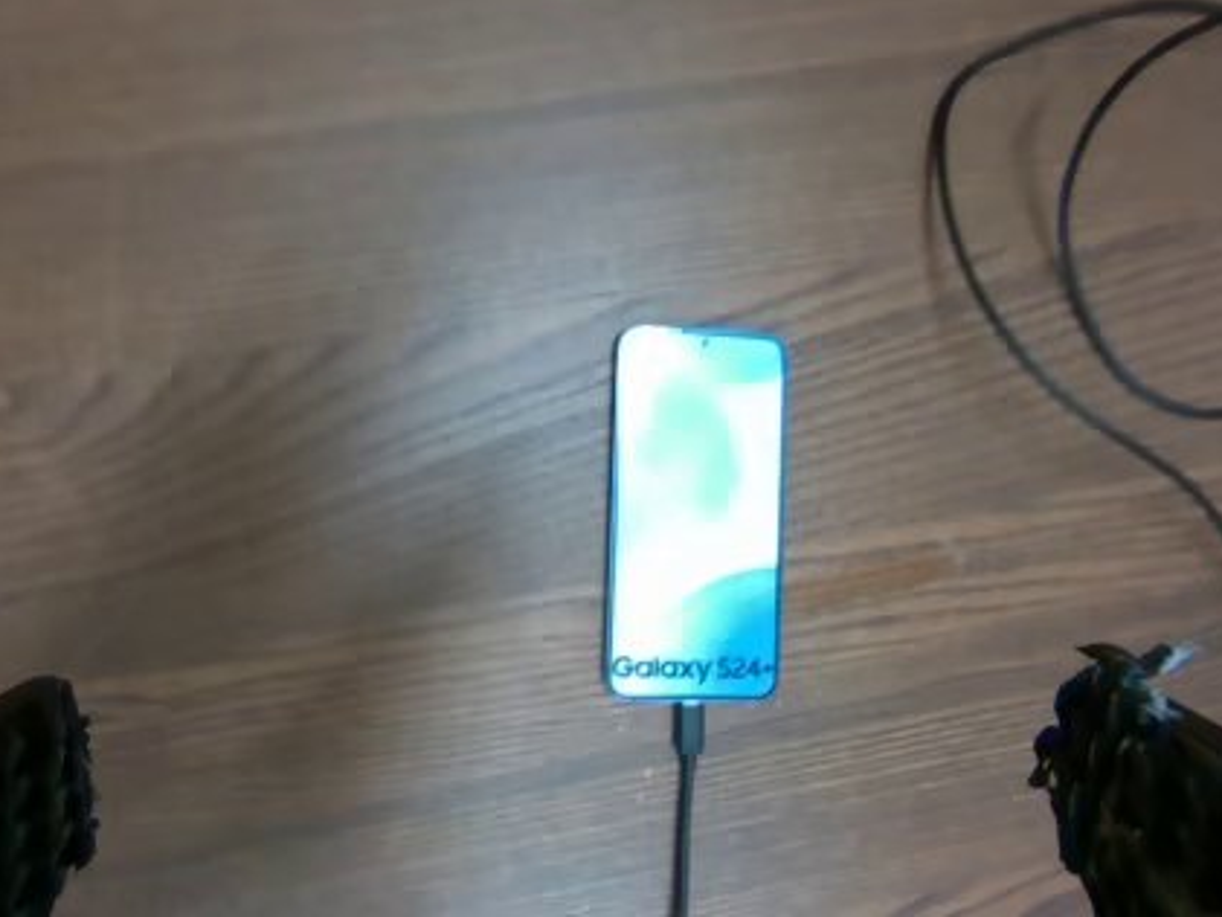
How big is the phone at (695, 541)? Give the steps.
Actual size ≈ 15.9 cm
Endpoints: (691, 701), (702, 330)
Size in pixels = √((702 − 691)² + (701 − 330)²) = 371 px
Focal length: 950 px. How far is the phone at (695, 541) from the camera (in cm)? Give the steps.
Distance = focal length × actual size ÷ size in pixels = 950 × 15.9 ÷ 371 = 40.7 cm
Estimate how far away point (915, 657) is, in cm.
42.5
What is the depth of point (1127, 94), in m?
0.455
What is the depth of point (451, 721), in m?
0.396
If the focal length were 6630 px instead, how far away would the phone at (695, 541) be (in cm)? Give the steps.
Distance = focal length × actual size ÷ size in pixels = 6630 × 15.9 ÷ 371 = 284.1 cm
